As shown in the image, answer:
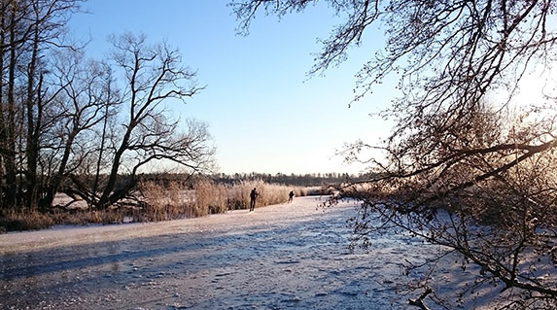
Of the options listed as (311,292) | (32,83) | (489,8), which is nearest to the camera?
(489,8)

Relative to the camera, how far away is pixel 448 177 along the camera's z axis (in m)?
3.13

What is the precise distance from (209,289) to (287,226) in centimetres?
684

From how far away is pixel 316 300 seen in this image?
4643 mm

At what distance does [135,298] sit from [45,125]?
14.2m

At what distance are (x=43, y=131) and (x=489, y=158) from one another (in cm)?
1711

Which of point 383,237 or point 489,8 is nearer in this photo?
point 489,8

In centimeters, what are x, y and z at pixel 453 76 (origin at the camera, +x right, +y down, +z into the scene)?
(126, -56, 323)

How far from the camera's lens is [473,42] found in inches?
126

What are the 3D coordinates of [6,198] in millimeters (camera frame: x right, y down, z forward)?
(-9693, 1566, 15566)

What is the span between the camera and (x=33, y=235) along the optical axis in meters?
10.7

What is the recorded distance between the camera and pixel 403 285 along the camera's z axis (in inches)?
191

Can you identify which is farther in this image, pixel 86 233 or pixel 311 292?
pixel 86 233

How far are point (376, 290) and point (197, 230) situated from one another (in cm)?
716

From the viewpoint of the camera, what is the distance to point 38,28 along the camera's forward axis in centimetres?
1458

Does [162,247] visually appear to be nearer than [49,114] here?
Yes

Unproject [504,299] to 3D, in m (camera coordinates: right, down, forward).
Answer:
(2.24, 1.44, 4.35)

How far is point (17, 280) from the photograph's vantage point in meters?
5.82

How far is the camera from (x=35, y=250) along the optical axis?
843cm

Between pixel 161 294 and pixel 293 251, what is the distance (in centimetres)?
329

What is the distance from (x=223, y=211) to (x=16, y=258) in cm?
1079

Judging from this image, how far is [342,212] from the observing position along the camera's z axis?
1727 cm

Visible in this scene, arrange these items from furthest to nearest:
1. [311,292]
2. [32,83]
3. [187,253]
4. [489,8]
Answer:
[32,83] → [187,253] → [311,292] → [489,8]
